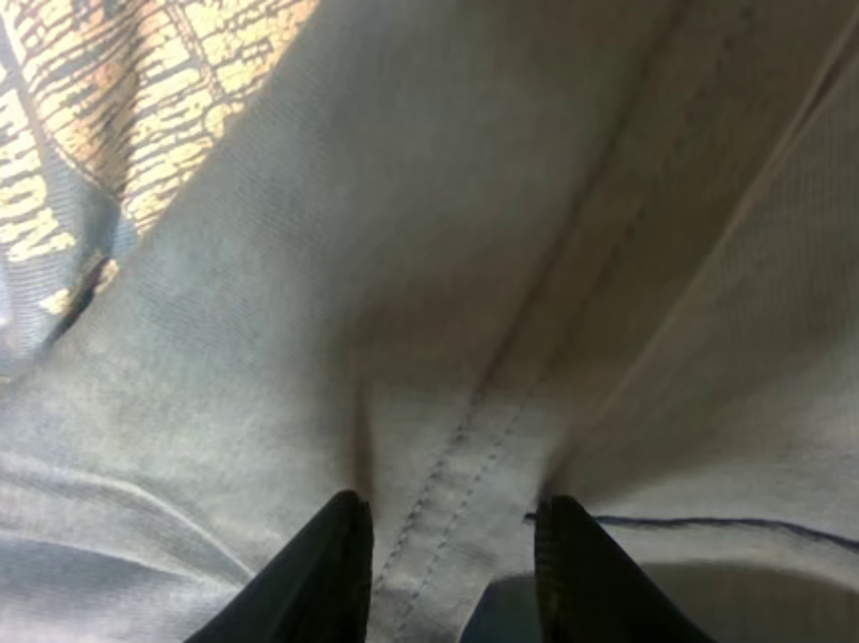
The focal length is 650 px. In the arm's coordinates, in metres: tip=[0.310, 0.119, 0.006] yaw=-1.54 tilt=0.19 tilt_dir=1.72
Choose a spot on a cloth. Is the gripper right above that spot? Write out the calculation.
Cloth: pixel (618, 237)
Where the gripper would land: (458, 493)
Gap right in the picture ≈ 0.020 m
Gap up in the picture ≈ 0.042 m
Picture right, in the arm's axes = (cos(yaw), sin(yaw)) = (cos(-1.54), sin(-1.54)) = (0.031, -1.000)
Picture up, in the arm's axes = (-sin(yaw), cos(yaw)) = (1.000, 0.031)
Move = gap right × picture right + gap up × picture up = 0.020 × (0.031, -1.000) + 0.042 × (1.000, 0.031) = (0.043, -0.019) m
Target = tip + move = (0.310, 0.119) + (0.043, -0.019) = (0.353, 0.100) m
Distance to move = √(0.043² + (-0.019)²) = 0.047 m
Lined up (within 0.02 m)? 0.047 ≥ 0.02, so no
